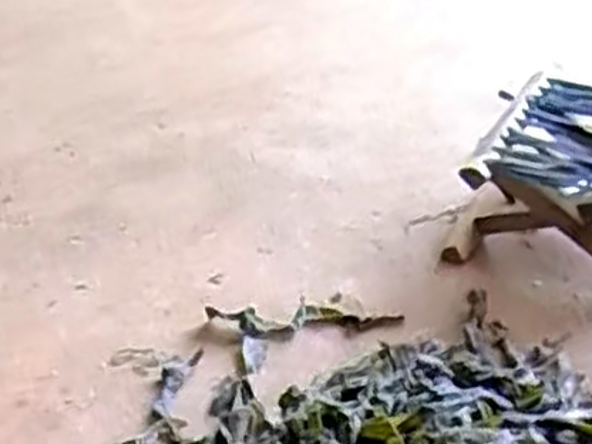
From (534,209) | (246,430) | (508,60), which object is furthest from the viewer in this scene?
(508,60)

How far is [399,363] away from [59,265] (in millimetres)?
417

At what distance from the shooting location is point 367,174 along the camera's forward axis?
1216 mm

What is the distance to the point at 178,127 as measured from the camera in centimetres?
134.4

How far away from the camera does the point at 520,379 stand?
0.892 metres

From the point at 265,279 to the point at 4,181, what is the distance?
1.228 feet

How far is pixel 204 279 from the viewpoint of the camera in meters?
1.083

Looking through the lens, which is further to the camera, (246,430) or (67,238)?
(67,238)

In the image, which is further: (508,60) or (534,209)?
(508,60)

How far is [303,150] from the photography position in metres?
1.335

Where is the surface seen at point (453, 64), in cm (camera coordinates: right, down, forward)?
(25.5, -25.5, 155.1)

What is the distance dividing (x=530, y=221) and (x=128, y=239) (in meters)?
0.466

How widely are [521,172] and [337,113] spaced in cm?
37.9

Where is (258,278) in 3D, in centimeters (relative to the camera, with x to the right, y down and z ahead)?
(-4.3, 6.4, 108.9)

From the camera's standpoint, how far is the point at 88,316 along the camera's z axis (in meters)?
1.027

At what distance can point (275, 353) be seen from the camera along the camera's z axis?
3.179 feet

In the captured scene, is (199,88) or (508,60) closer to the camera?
(199,88)

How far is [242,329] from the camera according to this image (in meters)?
0.981

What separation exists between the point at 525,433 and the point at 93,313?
480mm

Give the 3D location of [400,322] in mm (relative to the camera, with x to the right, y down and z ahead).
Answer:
(110, 106, 1007)

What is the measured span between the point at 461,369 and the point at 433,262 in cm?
21.5

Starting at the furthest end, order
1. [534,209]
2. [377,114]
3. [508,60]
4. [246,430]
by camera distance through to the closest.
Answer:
[508,60], [377,114], [534,209], [246,430]

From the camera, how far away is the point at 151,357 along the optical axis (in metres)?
0.961
